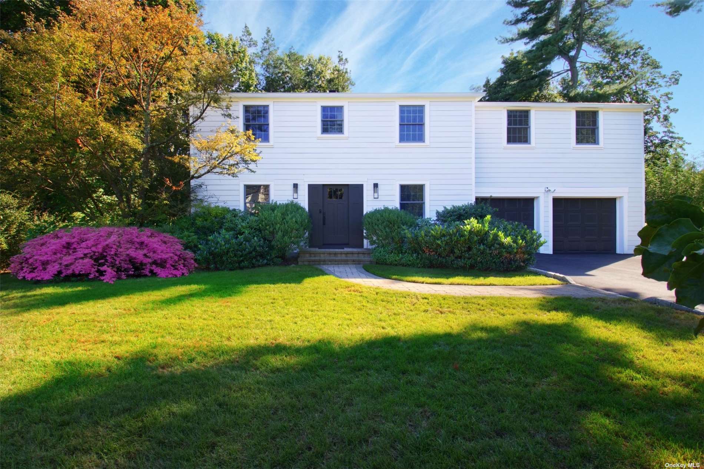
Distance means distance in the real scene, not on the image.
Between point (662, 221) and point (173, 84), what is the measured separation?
1187 centimetres

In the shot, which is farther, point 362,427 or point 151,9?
point 151,9

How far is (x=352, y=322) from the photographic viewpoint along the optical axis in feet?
13.8

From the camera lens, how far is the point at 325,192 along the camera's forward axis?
1147cm

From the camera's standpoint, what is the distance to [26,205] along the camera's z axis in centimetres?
930

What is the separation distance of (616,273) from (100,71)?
47.8 ft

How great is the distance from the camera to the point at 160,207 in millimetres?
10094

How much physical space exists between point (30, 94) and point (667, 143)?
2762 centimetres

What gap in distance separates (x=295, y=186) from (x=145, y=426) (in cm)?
959

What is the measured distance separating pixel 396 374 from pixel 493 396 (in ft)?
2.47

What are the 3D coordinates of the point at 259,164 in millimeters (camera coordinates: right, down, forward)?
(-3113, -2352, 11297)

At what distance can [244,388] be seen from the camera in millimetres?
2592

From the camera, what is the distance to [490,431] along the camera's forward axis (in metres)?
2.11

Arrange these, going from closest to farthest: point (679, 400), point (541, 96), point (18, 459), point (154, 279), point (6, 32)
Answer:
point (18, 459)
point (679, 400)
point (154, 279)
point (6, 32)
point (541, 96)

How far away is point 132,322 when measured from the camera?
13.5 ft

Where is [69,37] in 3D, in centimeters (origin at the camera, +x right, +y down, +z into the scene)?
(-688, -478, 816)

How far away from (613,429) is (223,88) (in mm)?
10995

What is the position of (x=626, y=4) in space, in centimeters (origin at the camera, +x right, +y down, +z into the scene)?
(1348, -1133, 1650)

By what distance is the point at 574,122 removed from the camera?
1213cm

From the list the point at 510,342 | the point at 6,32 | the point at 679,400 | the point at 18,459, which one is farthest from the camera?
the point at 6,32

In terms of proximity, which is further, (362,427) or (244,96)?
(244,96)

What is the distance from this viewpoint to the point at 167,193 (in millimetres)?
10086
